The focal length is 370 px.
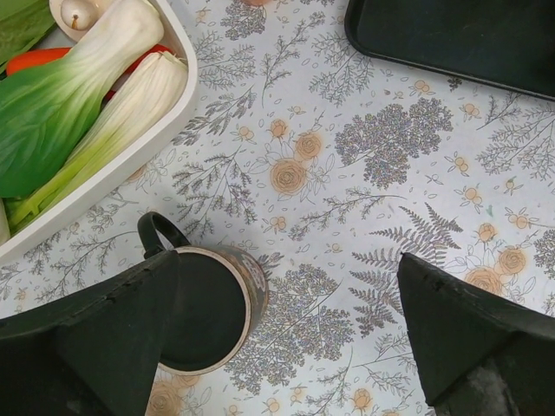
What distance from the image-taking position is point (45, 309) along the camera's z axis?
0.288ft

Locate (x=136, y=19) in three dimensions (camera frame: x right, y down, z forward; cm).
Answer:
(-13.5, -18.2, 36.4)

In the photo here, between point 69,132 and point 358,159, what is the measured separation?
0.980 feet

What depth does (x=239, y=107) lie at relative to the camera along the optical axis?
425 millimetres

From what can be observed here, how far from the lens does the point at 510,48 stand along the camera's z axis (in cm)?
40.2

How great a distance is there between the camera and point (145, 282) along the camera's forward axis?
11.5 cm

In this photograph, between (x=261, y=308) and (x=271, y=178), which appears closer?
(x=261, y=308)

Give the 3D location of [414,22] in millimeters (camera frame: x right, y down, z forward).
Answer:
(156, -210, 415)

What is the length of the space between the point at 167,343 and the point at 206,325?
34 mm

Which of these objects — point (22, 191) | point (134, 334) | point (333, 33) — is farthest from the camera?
point (333, 33)

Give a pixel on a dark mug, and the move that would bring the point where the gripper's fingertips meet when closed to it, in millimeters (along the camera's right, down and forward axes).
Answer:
[208,312], offset (-58, 63, 148)

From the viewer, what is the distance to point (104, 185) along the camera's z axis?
376 mm

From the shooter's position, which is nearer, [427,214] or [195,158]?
[427,214]

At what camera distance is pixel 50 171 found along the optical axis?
38.7 centimetres

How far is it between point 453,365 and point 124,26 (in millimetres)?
395

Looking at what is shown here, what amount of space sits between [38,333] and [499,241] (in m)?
0.42

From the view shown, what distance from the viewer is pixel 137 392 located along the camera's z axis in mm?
111

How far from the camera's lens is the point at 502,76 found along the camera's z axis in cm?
40.0
